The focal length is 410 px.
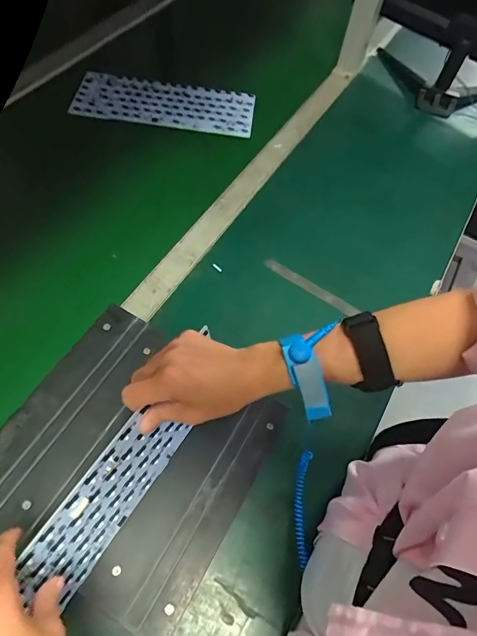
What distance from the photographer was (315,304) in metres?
0.547

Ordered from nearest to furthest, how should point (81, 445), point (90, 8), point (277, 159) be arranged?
point (81, 445) → point (277, 159) → point (90, 8)

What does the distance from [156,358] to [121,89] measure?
625 mm

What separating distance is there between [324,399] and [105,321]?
30.7cm

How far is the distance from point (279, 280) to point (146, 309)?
0.182 metres

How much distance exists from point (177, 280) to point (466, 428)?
1.297 feet

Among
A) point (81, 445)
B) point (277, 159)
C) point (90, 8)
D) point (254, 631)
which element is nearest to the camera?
point (254, 631)

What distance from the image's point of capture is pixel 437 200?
85.7 cm

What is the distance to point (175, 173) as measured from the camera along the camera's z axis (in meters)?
0.793

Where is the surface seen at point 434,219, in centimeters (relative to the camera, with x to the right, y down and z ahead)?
(42.8, -21.5, 89.4)

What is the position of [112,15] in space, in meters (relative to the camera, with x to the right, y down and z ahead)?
(-0.289, -0.693, 0.936)

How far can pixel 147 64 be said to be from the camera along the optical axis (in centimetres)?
114.8

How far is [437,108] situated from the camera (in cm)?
79.4

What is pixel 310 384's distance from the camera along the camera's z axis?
0.299m

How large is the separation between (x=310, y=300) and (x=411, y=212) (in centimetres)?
49.0

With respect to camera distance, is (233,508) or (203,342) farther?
(233,508)

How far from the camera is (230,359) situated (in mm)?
324

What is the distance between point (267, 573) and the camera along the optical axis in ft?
1.297

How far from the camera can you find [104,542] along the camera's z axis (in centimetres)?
36.4

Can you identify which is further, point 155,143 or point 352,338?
point 155,143

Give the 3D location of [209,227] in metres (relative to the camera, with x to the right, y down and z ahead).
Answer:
(-0.043, -0.134, 0.608)

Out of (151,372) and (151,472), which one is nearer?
(151,372)

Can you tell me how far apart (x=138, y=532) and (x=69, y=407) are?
0.144 m
